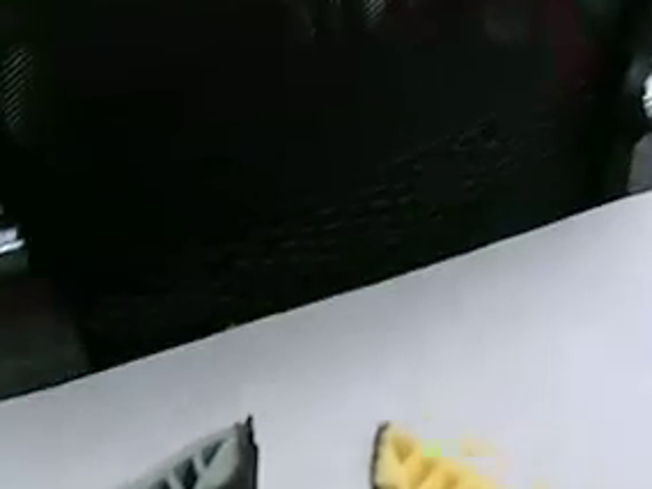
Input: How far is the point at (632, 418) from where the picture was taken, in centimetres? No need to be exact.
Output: 43 centimetres
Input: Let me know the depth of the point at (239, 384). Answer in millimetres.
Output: 482 millimetres
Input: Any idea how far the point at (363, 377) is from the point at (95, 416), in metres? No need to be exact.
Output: 0.13 metres
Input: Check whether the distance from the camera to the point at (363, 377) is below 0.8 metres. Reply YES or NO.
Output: YES
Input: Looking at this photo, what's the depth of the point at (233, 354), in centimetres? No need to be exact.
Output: 49 centimetres
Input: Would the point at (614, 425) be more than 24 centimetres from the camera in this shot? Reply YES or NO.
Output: YES
